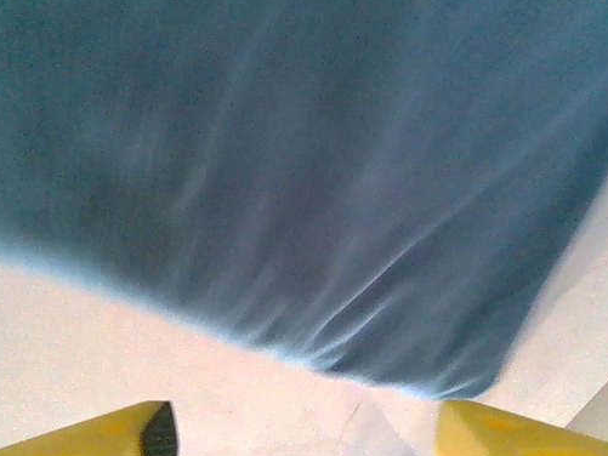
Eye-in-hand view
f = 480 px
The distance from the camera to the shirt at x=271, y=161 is 13.3 centimeters.
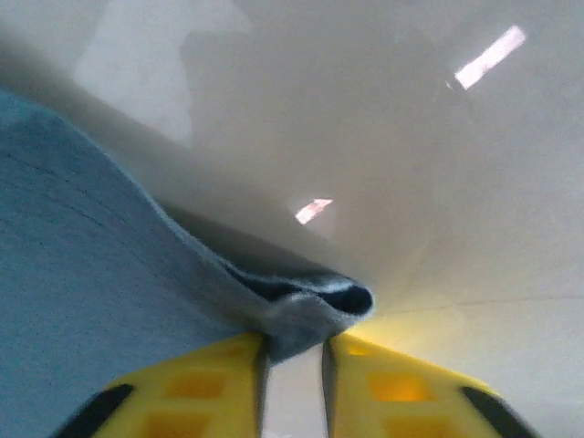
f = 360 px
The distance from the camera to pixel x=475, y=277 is 7.4 centimeters.
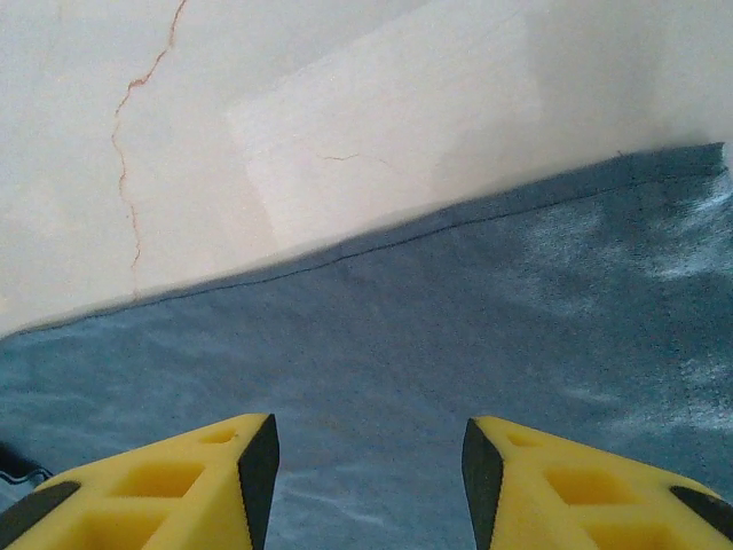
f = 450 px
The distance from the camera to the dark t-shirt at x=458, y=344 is 14.8 centimeters.
